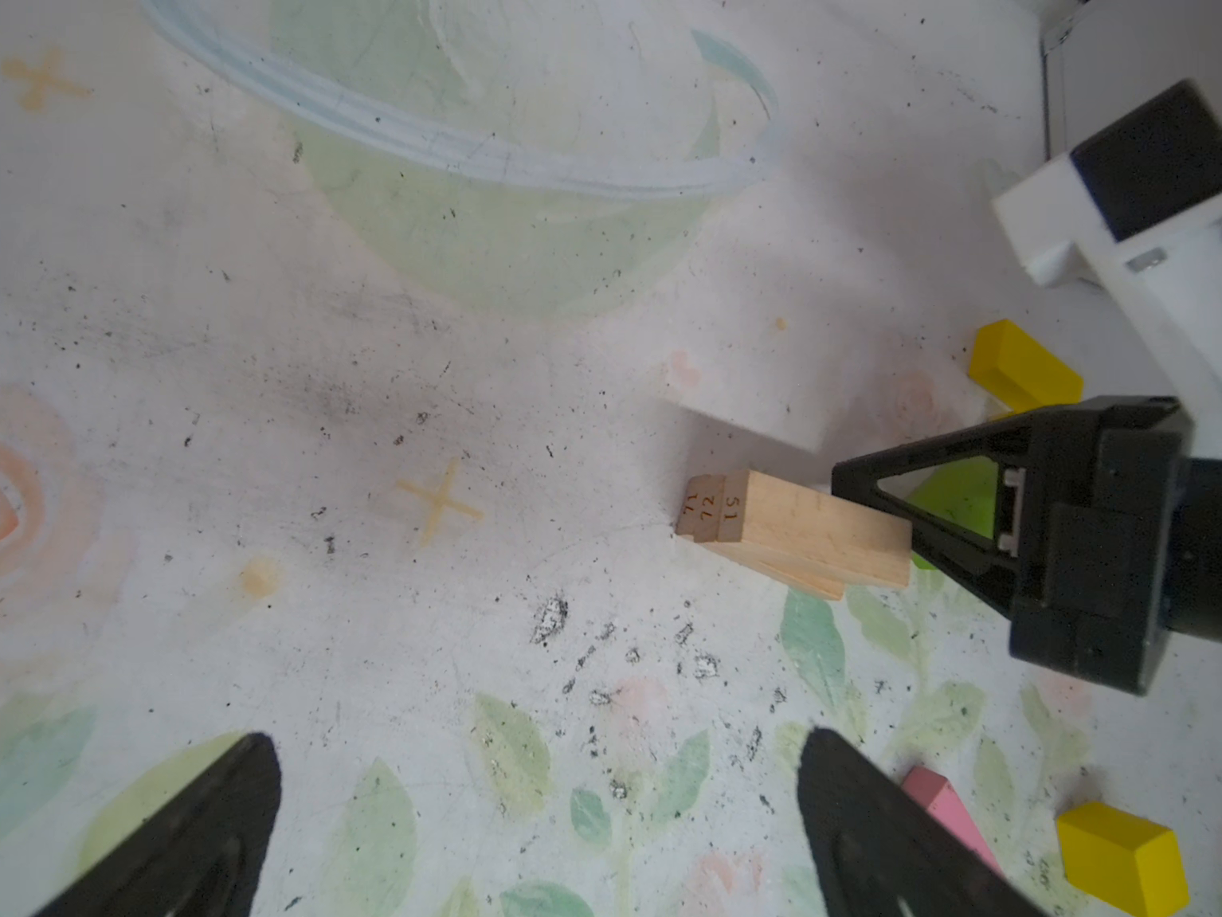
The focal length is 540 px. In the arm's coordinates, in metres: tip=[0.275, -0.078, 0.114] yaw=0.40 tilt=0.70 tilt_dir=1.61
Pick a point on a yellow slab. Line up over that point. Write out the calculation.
Yellow slab: at (1026, 377)
Where the gripper would land: (453, 668)
Error right in the picture ≈ 0.292 m
Error up in the picture ≈ 0.124 m
Picture right, in the arm's axes = (cos(yaw), sin(yaw)) = (cos(0.40), sin(0.40)) = (0.921, 0.389)
Picture up, in the arm's axes = (-sin(yaw), cos(yaw)) = (-0.389, 0.921)
Move = error right × picture right + error up × picture up = 0.292 × (0.921, 0.389) + 0.124 × (-0.389, 0.921) = (0.221, 0.228) m
Target = tip + move = (0.275, -0.078) + (0.221, 0.228) = (0.496, 0.150) m
Distance to move = √(0.221² + 0.228²) = 0.318 m
Lined up before moving (within 0.02 m)? 0.318 ≥ 0.02, so no
